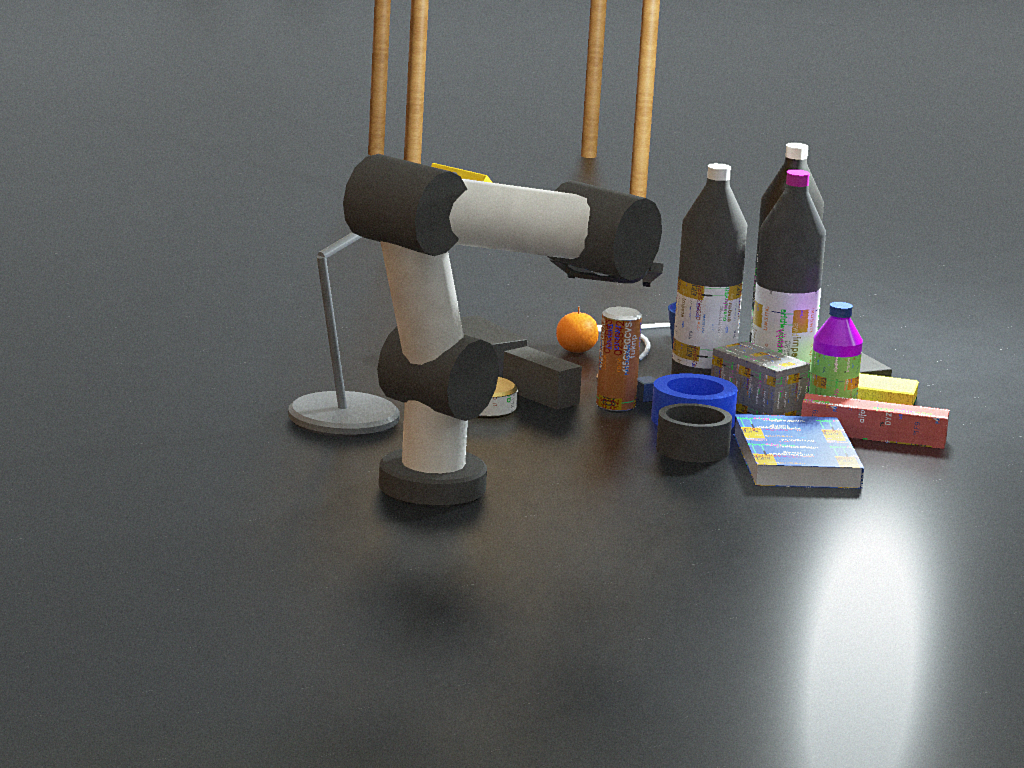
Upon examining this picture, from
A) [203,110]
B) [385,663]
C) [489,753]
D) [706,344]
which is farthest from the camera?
[203,110]

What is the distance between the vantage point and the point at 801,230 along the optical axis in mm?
4223

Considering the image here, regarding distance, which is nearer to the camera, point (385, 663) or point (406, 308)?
point (385, 663)

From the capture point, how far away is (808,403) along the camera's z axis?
416.1 cm

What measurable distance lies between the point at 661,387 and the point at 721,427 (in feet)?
0.525

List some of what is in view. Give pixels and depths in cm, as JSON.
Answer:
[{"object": "bottle", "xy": [836, 355], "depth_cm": 419.2}, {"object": "box", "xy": [882, 420], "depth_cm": 414.7}]

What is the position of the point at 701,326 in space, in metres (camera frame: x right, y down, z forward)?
(0.256, -0.078, 4.271)

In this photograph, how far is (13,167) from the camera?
5283 mm

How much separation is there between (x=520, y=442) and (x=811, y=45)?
2763 millimetres

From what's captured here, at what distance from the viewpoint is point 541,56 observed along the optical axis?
6.384 metres

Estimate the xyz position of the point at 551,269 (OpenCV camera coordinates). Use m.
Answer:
(0.061, -0.176, 4.867)

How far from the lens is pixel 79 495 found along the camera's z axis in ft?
12.438

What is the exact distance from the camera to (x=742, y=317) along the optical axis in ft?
15.339

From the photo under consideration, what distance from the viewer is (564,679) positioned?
3.339 metres

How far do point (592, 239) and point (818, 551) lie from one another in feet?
1.499

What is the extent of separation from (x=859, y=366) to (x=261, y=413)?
798 millimetres

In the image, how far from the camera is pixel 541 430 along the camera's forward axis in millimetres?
4122

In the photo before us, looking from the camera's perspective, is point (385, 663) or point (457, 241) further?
point (457, 241)
